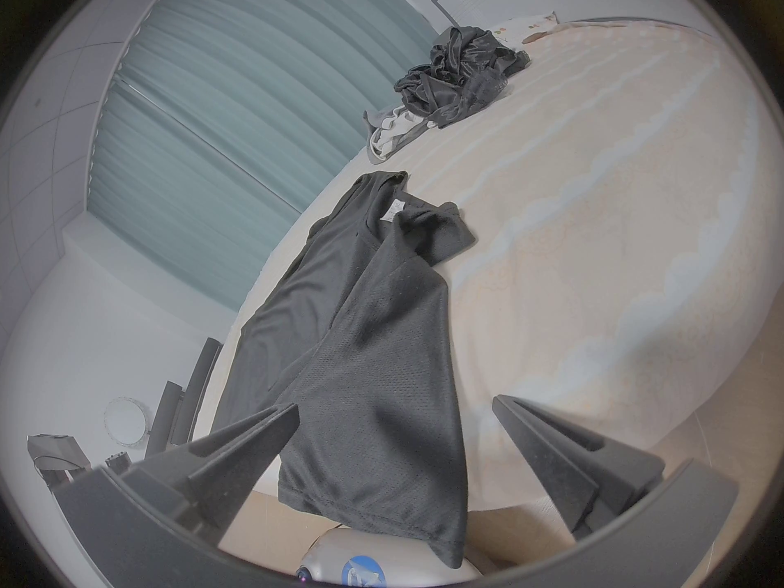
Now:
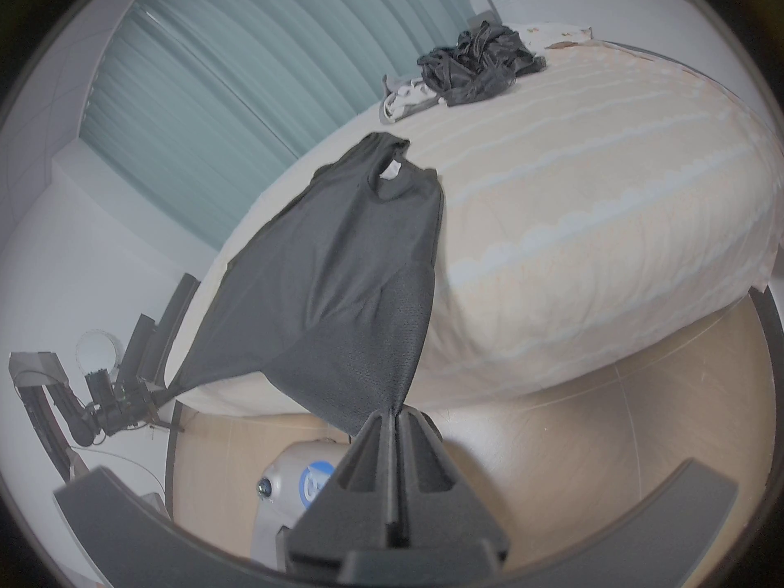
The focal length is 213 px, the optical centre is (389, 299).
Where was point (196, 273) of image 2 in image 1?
[218, 337]
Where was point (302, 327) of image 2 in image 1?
[309, 454]
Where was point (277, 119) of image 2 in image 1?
[274, 178]
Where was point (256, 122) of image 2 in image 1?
[254, 185]
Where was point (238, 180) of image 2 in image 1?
[246, 242]
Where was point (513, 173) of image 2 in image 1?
[567, 193]
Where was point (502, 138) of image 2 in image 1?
[525, 147]
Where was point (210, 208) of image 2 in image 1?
[224, 272]
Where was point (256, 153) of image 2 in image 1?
[260, 214]
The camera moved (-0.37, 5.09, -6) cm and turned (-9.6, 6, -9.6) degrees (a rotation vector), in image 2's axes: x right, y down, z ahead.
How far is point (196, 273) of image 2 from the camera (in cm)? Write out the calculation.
Match in image 1: (218, 337)
Lens distortion: too large to triangulate
Estimated depth ≈ 190.1 cm
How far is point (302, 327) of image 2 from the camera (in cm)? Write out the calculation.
Match in image 1: (309, 454)
Lens distortion: too large to triangulate
Estimated depth ≈ 19.8 cm
